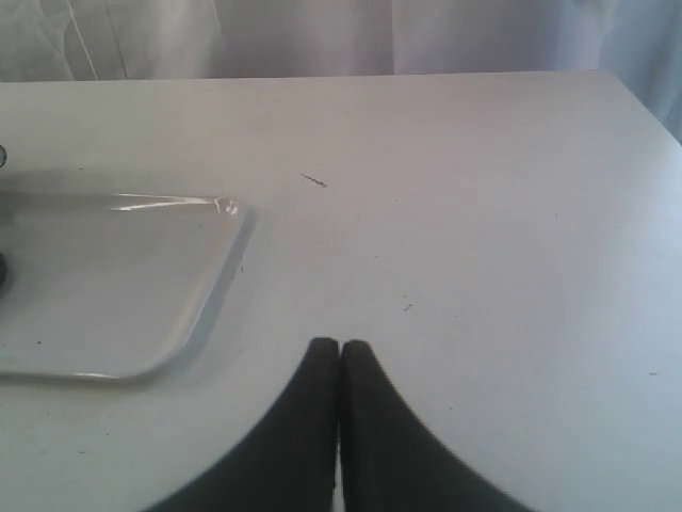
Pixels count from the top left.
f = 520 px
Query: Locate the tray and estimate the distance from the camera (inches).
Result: (203, 309), 14.2 inches
